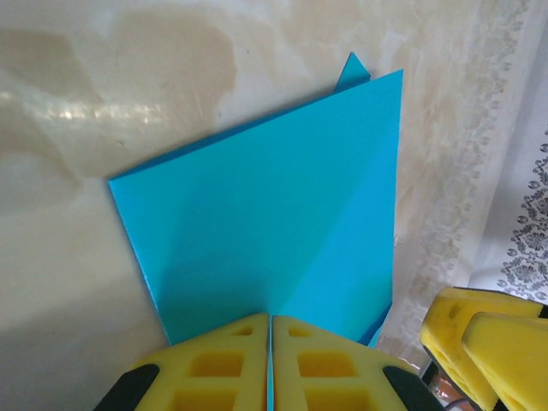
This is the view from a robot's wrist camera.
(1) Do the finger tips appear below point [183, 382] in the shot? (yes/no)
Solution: no
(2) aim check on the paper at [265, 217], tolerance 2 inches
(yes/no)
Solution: yes
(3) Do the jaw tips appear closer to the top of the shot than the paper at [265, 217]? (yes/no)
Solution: no
